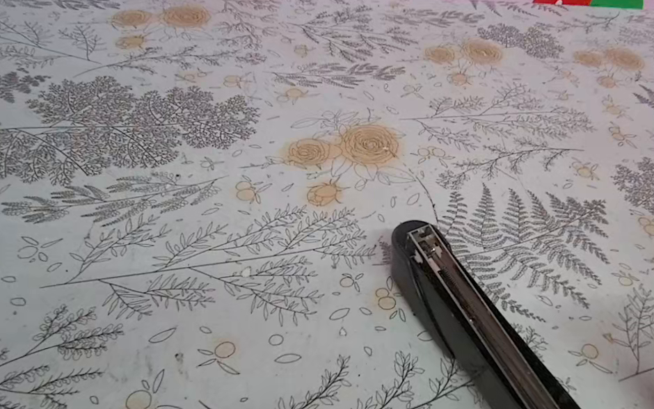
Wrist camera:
> Distance to pixel x=83, y=293 exceeds distance to pixel x=335, y=379 by how much?
1. 6.8cm
2. 4.2cm
2
> How far is pixel x=0, y=378 located from pixel x=83, y=293?
1. 4.4cm
2. 2.0cm
1
> Give the depth of pixel x=486, y=122 relative to the camera.
1. 58.4cm
2. 34.3cm
2
> Relative to the camera, is pixel x=232, y=172 farther off than pixel x=128, y=369?
1. No
2. Yes
2
> Which one's further back, pixel x=0, y=378 or pixel x=225, y=60?
1. pixel x=0, y=378
2. pixel x=225, y=60
2
